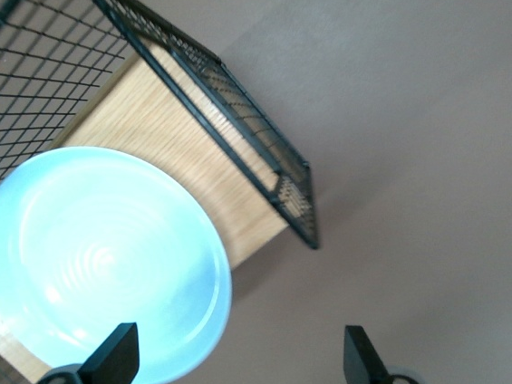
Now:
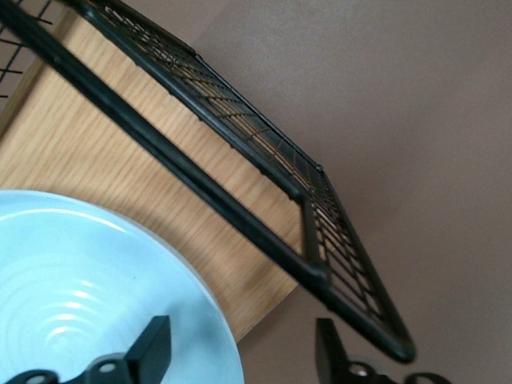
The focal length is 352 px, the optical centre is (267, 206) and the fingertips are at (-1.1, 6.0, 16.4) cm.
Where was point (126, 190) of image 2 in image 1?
[168, 158]
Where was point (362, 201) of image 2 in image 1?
[338, 194]
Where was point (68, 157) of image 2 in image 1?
[132, 131]
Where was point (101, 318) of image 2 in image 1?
[138, 237]
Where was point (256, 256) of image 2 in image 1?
[248, 214]
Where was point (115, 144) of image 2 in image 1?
[165, 126]
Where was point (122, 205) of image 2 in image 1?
[165, 166]
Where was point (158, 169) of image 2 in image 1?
[191, 146]
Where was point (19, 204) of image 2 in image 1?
[97, 157]
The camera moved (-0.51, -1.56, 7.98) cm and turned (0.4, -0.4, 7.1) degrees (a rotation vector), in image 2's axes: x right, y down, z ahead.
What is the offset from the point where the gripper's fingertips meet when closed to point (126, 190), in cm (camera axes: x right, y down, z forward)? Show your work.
Match in image 1: (168, 158)
Lens distortion: small
Corrected for the turn = (168, 158) rotated by (-0.4, 0.4, -7.1) degrees = (166, 173)
Disparity in x = 166 - 126 = 40 px
Pixels from centre = 166 - 267 = -101 px
Depth = (focal length * move right - pixels from centre * move ahead) / disparity = (352 * (-0.51) - (-101) * 7.98) / 40 = (-179.52 - (-805.98)) / 40 = 626.46 / 40 = 15.7 cm
Right of the camera = (x - centre x) * depth / focal length = (126 - 267) * 15.7 / 352 = -6.3 cm
Down from the camera = (y - centre y) * depth / focal length = (190 - 206) * 15.7 / 352 = -0.7 cm
Offset = (right, down, depth) - fingertips = (-6.3, -0.7, 15.7) - (-1.1, 6.0, 16.4) = (-5.2, -6.7, -0.7) cm
Between the fingers? no
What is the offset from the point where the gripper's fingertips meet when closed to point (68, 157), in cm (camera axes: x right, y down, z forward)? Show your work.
Match in image 1: (132, 131)
Lens distortion: small
Corrected for the turn = (132, 131) rotated by (-0.4, 0.4, -7.1) degrees = (127, 151)
Disparity in x = 127 - 68 = 59 px
Pixels from centre = 127 - 267 = -140 px
Depth = (focal length * move right - pixels from centre * move ahead) / disparity = (352 * (-0.51) - (-140) * 7.98) / 59 = (-179.52 - (-1117.2)) / 59 = 937.68 / 59 = 15.9 cm
Right of the camera = (x - centre x) * depth / focal length = (68 - 267) * 15.9 / 352 = -9.0 cm
Down from the camera = (y - centre y) * depth / focal length = (157 - 206) * 15.9 / 352 = -2.2 cm
Offset = (right, down, depth) - fingertips = (-9.0, -2.2, 15.9) - (-1.1, 6.0, 16.4) = (-7.9, -8.2, -0.5) cm
Between the fingers? no
